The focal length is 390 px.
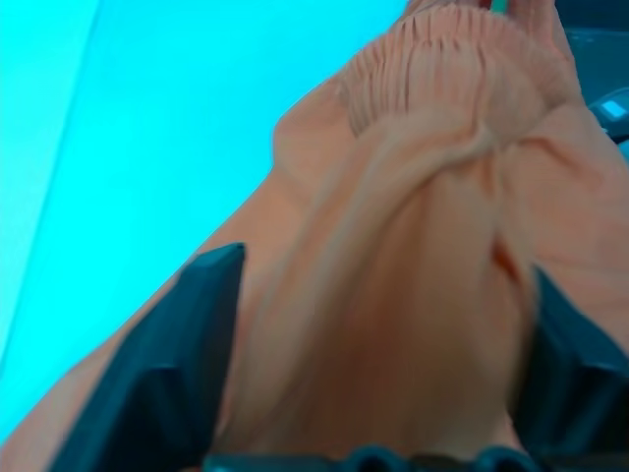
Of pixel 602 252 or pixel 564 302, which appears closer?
pixel 564 302

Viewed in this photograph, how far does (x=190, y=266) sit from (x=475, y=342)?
0.061m

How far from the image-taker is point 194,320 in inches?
2.93

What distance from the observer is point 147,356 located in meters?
0.062

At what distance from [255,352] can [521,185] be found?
97 millimetres

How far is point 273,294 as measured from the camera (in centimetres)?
9.4

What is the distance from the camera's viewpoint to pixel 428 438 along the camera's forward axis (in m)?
0.082

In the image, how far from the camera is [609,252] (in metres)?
0.130

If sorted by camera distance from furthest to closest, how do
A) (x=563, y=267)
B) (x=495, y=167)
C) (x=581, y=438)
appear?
(x=563, y=267)
(x=495, y=167)
(x=581, y=438)

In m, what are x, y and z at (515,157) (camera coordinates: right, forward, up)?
(0.064, 0.121, 0.024)

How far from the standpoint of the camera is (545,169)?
0.132m

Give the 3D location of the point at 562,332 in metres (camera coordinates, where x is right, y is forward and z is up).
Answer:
(0.044, 0.067, -0.017)

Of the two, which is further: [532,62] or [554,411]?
[532,62]

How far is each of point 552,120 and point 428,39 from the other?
0.190 ft

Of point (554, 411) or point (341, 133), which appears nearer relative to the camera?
point (554, 411)

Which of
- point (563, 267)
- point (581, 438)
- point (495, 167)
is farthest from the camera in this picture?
point (563, 267)

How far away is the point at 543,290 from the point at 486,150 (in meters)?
0.038

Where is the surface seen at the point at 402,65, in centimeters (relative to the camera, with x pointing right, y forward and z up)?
(2.5, 10.6, 4.7)

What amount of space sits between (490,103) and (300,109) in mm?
85

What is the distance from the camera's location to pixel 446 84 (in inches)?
3.97

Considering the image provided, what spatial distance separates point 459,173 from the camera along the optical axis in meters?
0.088

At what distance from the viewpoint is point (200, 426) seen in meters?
0.070
